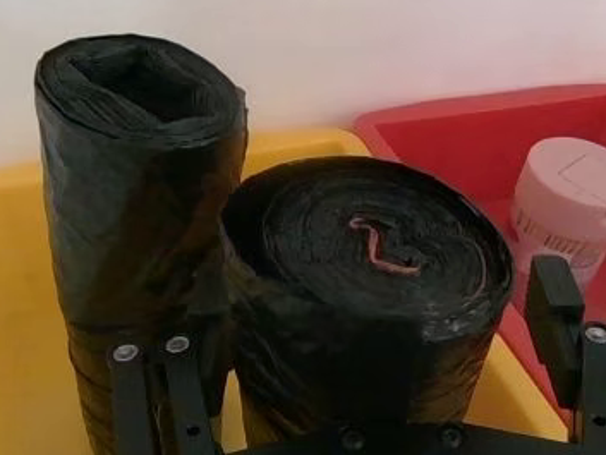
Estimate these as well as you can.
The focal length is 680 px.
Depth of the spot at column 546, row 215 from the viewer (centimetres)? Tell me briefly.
30.4 cm or so.

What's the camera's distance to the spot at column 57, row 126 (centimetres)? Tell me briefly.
The spot at column 57, row 126 sits about 14.5 cm away.

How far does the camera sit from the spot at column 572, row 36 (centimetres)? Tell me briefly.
Maybe 36.3 cm.

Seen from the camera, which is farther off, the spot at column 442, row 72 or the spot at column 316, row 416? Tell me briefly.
The spot at column 442, row 72 is more distant.

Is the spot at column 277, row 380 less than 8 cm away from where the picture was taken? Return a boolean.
false

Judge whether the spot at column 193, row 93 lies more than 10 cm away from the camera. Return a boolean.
true

